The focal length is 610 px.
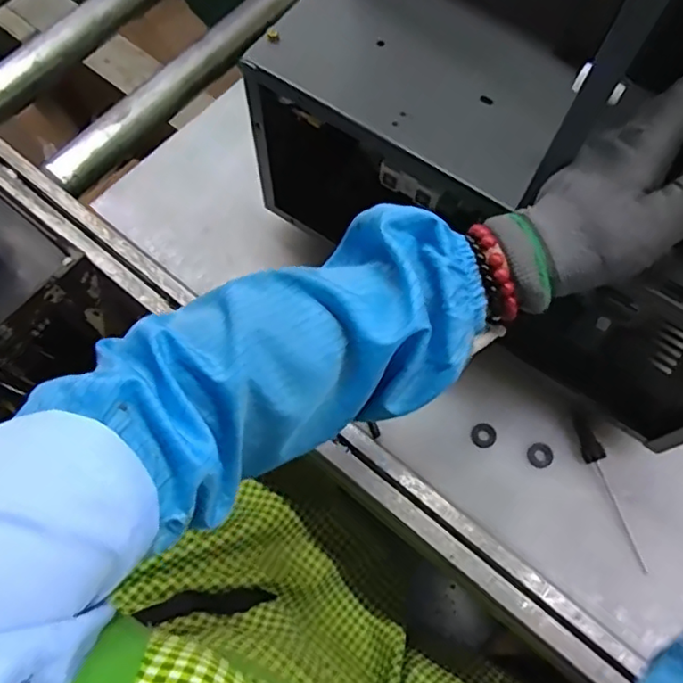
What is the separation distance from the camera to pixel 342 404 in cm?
33.0

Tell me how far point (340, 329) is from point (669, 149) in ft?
0.62

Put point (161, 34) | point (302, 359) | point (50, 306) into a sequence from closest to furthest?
point (302, 359), point (50, 306), point (161, 34)

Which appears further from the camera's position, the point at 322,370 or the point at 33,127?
the point at 33,127

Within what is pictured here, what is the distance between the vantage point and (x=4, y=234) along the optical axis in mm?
592

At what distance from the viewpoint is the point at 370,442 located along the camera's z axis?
1.785 feet

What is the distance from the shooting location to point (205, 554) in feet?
1.98

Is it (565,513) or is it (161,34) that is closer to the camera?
(565,513)

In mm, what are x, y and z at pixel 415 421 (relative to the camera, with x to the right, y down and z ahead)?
(67, 72, 547)

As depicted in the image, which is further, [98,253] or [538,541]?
[98,253]

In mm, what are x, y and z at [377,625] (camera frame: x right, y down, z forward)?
(39, 311, 663)

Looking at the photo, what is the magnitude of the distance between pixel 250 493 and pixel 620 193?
48.1cm

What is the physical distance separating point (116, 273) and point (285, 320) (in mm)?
356

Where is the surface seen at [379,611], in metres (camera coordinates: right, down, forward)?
(0.043, 0.305, 0.685)

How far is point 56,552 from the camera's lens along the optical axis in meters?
0.23

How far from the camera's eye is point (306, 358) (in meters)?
0.31

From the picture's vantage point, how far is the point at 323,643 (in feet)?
2.03

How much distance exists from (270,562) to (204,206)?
378mm

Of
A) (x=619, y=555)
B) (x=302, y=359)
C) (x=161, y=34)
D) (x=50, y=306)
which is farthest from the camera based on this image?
(x=161, y=34)

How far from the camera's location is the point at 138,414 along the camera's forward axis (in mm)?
285

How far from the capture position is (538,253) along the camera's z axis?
31.2 cm

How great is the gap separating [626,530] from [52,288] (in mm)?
562
